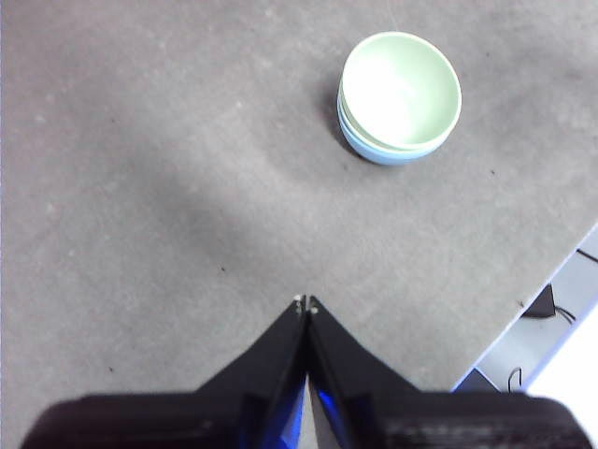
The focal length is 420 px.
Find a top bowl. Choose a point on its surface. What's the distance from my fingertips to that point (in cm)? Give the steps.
Where the fingertips would meet: at (305, 311), depth ≈ 13.3 cm
Top bowl: at (399, 88), depth ≈ 54.7 cm
Ahead = object depth − fingertip depth = 54.7 − 13.3 = 41.4 cm
Right of the fingertips ≈ 12.0 cm
Down from the fingertips ≈ -20.3 cm
Straight-line distance = √(ahead² + right² + down²) = √(41.4² + 12.0² + (-20.3)²) = 47.6 cm
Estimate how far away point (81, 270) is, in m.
0.466
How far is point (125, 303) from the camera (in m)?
0.454
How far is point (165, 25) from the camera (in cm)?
60.0
